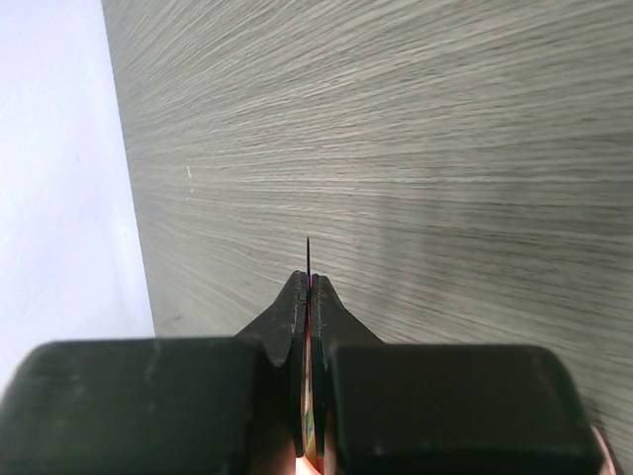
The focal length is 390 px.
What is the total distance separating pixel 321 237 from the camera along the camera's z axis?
216 mm

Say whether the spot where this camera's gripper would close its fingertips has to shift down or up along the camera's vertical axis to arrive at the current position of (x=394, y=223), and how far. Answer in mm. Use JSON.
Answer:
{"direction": "up", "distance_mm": 24}

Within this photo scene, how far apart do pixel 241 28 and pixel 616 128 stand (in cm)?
21.4

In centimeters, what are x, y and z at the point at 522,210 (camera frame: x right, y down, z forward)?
(6.8, -0.9, 12.7)

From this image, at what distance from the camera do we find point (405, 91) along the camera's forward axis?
15.5cm

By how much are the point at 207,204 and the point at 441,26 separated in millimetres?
249

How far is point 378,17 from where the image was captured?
15.8cm

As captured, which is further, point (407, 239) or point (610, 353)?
point (407, 239)

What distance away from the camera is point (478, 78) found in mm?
131

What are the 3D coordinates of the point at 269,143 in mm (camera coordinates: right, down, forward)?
(-30, -58, 241)

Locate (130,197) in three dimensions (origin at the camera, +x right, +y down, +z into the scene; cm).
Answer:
(-27.4, -5.8, 56.2)

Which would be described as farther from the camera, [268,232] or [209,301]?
[209,301]

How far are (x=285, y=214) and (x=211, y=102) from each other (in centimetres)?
12.0

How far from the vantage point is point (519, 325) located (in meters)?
0.135

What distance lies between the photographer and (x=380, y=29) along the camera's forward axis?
0.159m

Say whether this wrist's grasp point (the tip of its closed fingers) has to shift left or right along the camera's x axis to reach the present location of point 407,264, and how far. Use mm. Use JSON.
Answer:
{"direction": "right", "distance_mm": 42}

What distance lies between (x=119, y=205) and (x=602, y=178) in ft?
2.052

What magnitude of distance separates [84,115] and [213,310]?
1.259 ft

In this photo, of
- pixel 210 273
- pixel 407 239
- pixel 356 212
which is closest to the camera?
pixel 407 239

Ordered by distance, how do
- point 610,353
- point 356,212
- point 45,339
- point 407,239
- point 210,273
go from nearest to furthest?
point 610,353, point 407,239, point 356,212, point 210,273, point 45,339

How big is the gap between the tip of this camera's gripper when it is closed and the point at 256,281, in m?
0.148

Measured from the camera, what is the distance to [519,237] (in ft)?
0.425

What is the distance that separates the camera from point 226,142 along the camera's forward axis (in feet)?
0.940

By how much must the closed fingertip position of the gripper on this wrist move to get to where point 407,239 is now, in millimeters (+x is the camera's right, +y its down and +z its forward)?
(42, -17, 19)

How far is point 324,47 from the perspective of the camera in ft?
0.610

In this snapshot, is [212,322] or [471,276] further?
[212,322]

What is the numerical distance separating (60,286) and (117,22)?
1.231 ft
